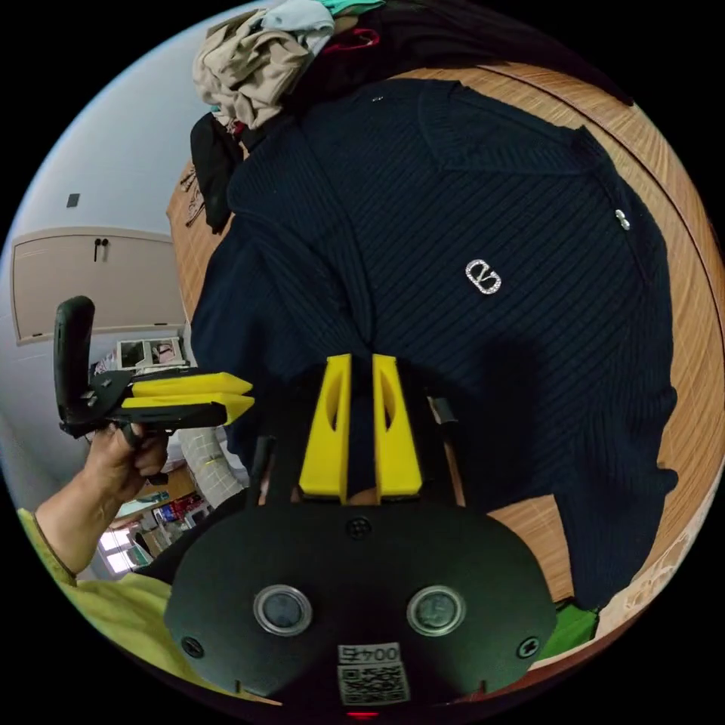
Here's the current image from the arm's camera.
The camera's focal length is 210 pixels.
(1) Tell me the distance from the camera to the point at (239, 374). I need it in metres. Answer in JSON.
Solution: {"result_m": 0.346}
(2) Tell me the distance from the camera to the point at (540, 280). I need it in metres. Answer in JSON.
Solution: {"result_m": 0.139}
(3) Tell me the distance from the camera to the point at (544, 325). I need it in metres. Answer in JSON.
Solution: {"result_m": 0.142}
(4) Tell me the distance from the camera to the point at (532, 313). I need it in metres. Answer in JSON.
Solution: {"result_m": 0.147}
